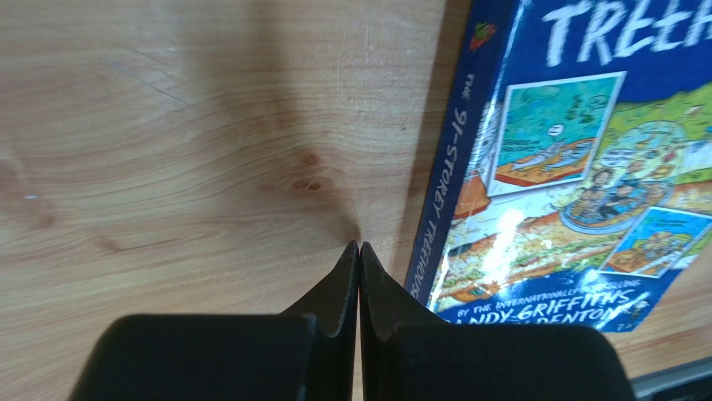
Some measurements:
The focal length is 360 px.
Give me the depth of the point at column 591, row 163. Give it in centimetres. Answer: About 12.3 centimetres from the camera.
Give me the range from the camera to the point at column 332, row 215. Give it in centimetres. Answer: Depth: 14.3 centimetres.
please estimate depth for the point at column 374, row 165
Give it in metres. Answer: Estimated at 0.133 metres.
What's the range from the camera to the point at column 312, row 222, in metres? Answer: That's 0.142 metres.
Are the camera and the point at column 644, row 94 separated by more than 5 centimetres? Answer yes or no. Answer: Yes
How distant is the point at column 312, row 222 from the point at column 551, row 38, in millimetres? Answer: Roughly 99 millimetres in a straight line.
